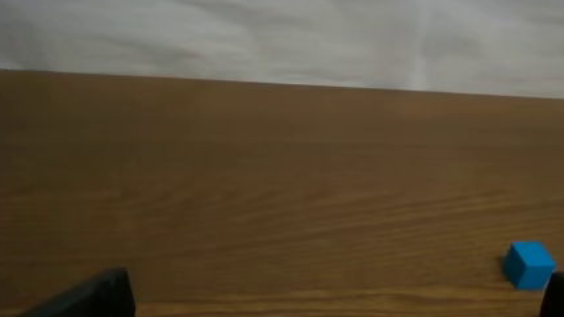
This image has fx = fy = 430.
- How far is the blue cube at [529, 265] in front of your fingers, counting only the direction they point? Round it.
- Roughly 8 inches ahead of the tips.
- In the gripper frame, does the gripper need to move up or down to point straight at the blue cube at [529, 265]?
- Go down.
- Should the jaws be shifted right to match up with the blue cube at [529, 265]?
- Yes.
